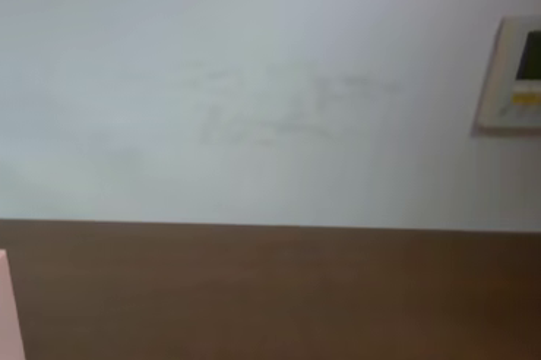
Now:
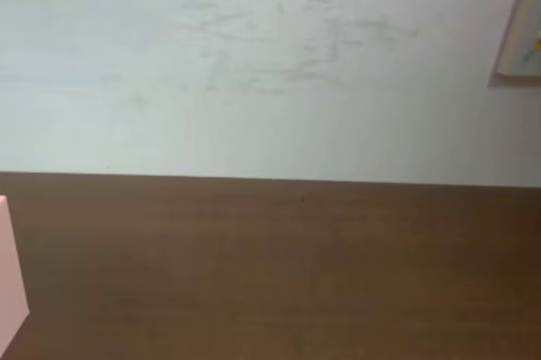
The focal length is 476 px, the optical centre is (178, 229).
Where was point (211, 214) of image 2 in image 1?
[205, 261]
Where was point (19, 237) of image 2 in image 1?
[17, 286]
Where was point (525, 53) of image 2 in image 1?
[503, 106]
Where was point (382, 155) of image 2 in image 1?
[371, 202]
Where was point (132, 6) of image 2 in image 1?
[128, 64]
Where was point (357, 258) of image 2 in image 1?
[349, 305]
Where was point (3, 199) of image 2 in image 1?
[3, 253]
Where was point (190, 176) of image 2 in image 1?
[185, 223]
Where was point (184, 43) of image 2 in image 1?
[179, 97]
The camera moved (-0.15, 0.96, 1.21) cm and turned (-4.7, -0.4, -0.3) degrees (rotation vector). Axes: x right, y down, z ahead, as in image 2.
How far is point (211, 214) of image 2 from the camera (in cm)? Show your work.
Match in image 1: (205, 261)
Lens distortion: small
Without the rotation = (205, 261) rotated by (4.7, 0.4, 0.3) degrees = (208, 222)
Shift in y = 222 − 214 = 8 px, too small to triangulate
Estimated depth ≈ 53.1 cm
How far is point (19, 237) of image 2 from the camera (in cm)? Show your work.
Match in image 1: (17, 286)
Lens distortion: small
Without the rotation = (17, 286) rotated by (4.7, 0.4, 0.3) degrees = (22, 246)
Shift in y = 246 − 237 = 9 px, too small to triangulate
Estimated depth ≈ 48.4 cm
